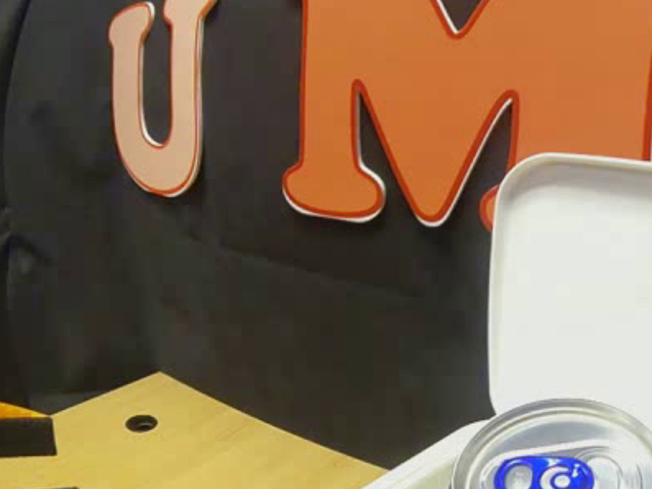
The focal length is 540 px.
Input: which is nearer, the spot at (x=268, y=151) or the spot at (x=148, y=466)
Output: the spot at (x=268, y=151)
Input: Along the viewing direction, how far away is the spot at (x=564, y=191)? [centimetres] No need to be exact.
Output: 23 centimeters
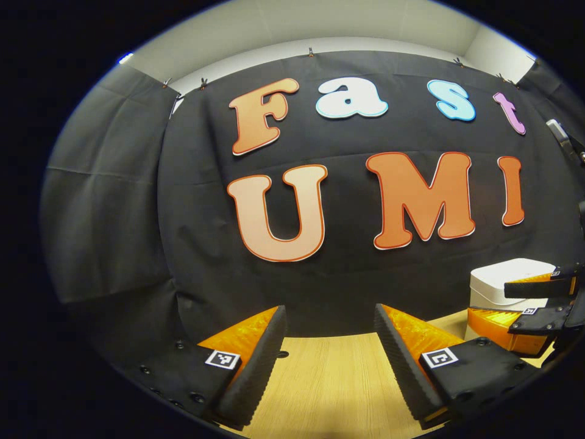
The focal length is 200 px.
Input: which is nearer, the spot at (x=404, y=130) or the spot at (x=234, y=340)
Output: the spot at (x=234, y=340)
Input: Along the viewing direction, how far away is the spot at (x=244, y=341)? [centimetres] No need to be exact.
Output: 9 centimeters
